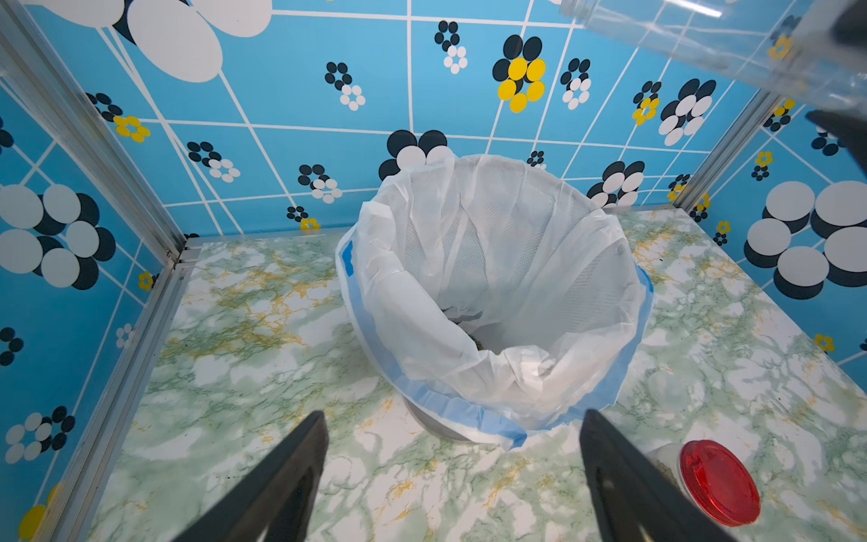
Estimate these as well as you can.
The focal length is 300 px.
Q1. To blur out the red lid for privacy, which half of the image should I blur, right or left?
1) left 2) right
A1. 2

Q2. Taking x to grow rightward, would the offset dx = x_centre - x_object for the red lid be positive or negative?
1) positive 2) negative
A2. 2

